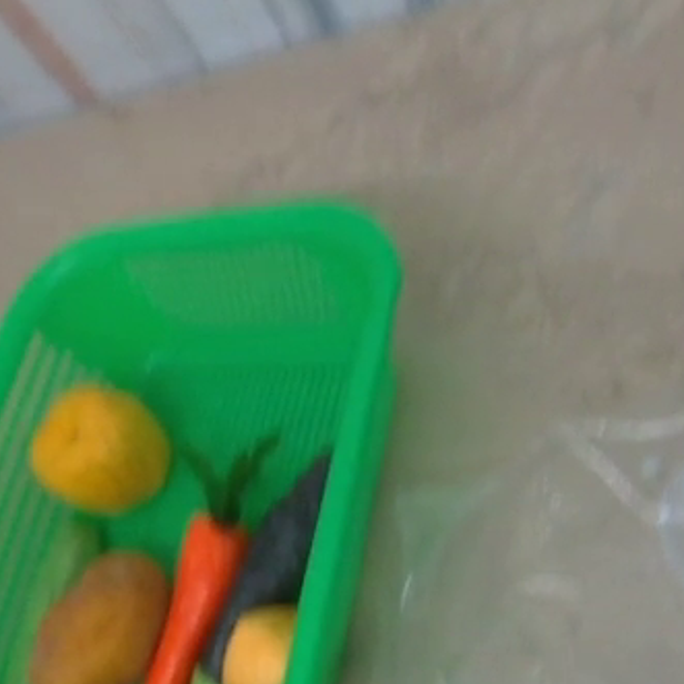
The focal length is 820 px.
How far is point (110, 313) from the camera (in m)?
0.533
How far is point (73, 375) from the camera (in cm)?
53.4
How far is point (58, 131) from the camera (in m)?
0.766
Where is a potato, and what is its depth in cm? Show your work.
Pixel: (96, 643)
Edges: (46, 613), (154, 649)
Apparent span = sqrt((154 - 46)^2 + (649 - 613)^2) = 114 px
Real span: about 6.2 cm
Distance from the camera = focal length * real span / apparent span = 820 * 6.2 / 114 = 44.6 cm
